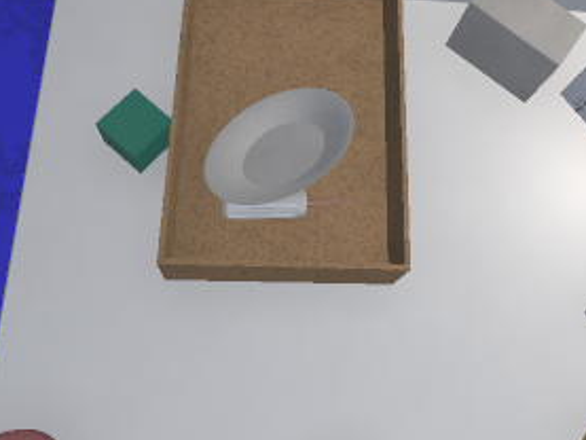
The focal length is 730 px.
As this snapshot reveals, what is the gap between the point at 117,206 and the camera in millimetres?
667

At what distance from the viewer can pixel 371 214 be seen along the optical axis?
67.8 centimetres

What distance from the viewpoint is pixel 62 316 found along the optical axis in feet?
2.110

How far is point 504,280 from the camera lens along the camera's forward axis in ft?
2.216

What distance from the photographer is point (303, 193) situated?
654mm
